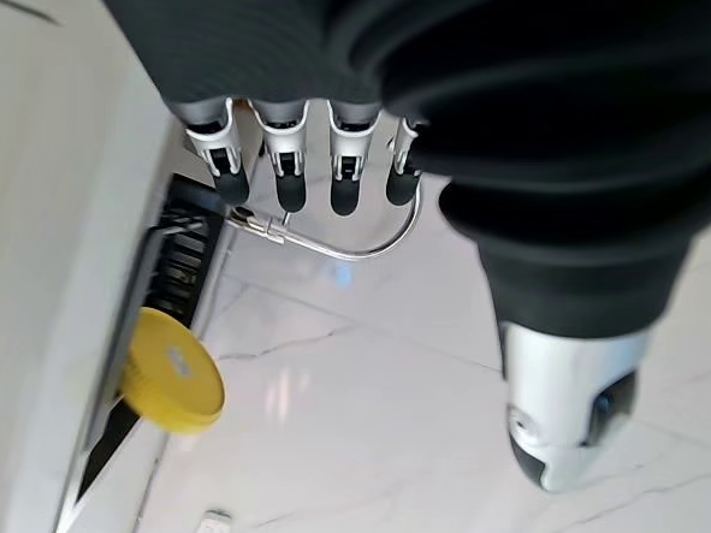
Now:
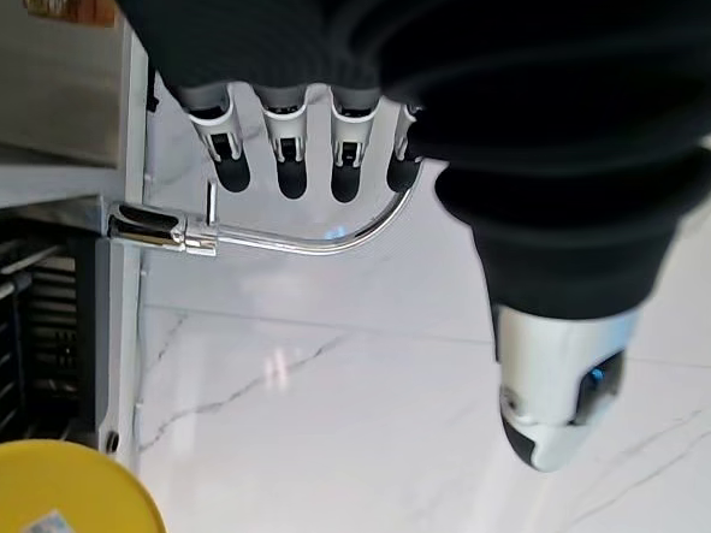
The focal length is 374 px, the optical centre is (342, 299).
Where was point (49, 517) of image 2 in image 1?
[172, 349]
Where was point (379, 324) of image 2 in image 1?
[377, 322]
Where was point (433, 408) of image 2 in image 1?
[409, 400]
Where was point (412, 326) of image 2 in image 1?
[400, 330]
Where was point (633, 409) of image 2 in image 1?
hidden
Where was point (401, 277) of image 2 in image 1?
[398, 291]
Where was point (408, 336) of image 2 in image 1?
[397, 337]
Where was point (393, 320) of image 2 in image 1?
[388, 322]
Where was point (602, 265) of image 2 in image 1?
on the gripper
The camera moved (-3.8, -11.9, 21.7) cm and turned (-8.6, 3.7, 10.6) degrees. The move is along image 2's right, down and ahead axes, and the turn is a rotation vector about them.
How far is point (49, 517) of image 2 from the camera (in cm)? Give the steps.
In image 1: (172, 349)
Lens distortion: small
Without the rotation = (172, 349) rotated by (8.6, -3.7, -10.6) degrees = (152, 327)
Disparity in y = 327 − 517 = -190 px
Pixels from centre = 327 − 299 = 28 px
Depth = (focal length × move down − pixels from centre × move ahead) ÷ disparity = (374 × (-11.9) − 28 × 21.7) ÷ (-190) = (-4450.6 − 607.6) ÷ (-190) = -5058.2 ÷ (-190) = 26.6 cm
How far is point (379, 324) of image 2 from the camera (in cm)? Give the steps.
In image 1: (377, 322)
Lens distortion: small
Without the rotation = (377, 322) rotated by (8.6, -3.7, -10.6) degrees = (351, 261)
Disparity in y = 261 − 324 = -63 px
Pixels from centre = 261 − 299 = -38 px
Depth = (focal length × move down − pixels from centre × move ahead) ÷ disparity = (374 × (-11.9) − (-38) × 21.7) ÷ (-63) = (-4450.6 − (-824.6)) ÷ (-63) = -3626 ÷ (-63) = 57.6 cm
